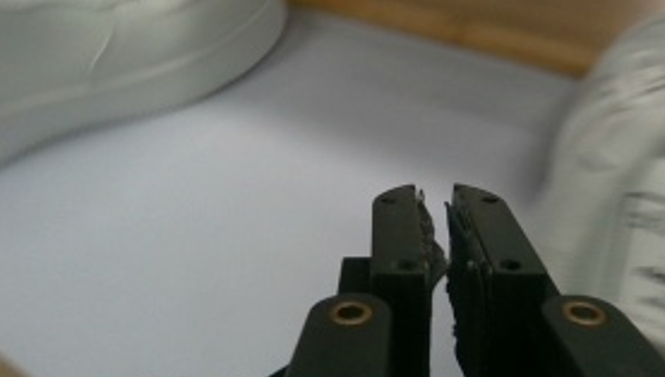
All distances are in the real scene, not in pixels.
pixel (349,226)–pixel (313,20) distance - 18.9 centimeters
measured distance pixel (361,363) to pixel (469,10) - 34.2 centimeters
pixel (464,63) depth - 32.4 centimeters
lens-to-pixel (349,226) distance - 25.0 centimeters
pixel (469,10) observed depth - 35.7 centimeters
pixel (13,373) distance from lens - 22.4 centimeters
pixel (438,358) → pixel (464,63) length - 19.5 centimeters
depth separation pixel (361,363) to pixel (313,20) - 31.6 centimeters
